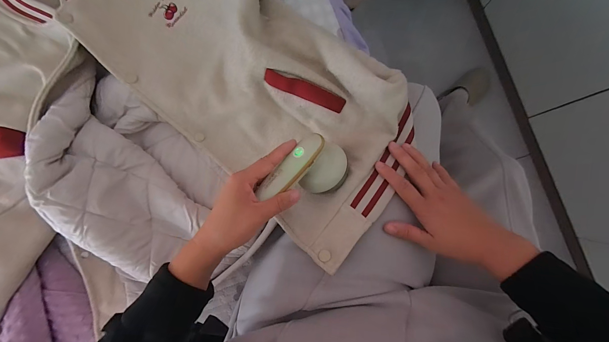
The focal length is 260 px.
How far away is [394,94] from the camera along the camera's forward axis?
12.76 inches

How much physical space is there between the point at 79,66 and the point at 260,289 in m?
0.434

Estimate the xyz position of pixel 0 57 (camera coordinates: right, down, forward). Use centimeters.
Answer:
(-48.7, -18.3, 41.0)

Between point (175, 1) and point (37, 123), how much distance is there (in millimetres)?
269

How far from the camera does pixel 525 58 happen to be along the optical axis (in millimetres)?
841

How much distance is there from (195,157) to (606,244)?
4.734 ft

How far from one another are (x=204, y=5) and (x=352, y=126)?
0.972 ft

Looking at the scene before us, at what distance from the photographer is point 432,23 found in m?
1.135

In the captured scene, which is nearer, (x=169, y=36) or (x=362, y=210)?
(x=362, y=210)

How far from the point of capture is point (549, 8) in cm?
75.5

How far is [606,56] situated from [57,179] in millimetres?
1144

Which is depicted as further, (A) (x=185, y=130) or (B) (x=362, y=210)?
(A) (x=185, y=130)

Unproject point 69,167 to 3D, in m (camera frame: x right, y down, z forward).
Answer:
(-0.339, -0.005, 0.370)

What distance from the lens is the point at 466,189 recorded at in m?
0.496

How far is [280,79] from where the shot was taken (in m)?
0.361

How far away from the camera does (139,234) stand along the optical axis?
1.276 feet

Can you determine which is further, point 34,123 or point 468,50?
point 468,50

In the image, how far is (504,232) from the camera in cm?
28.1

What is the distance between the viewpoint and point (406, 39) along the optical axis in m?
1.261

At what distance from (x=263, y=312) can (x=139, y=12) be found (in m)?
0.492

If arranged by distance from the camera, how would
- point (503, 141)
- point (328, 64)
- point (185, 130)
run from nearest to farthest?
1. point (328, 64)
2. point (185, 130)
3. point (503, 141)

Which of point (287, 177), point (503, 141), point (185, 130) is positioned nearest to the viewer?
point (287, 177)

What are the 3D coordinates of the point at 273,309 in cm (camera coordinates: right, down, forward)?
(-4.0, 17.8, 32.7)
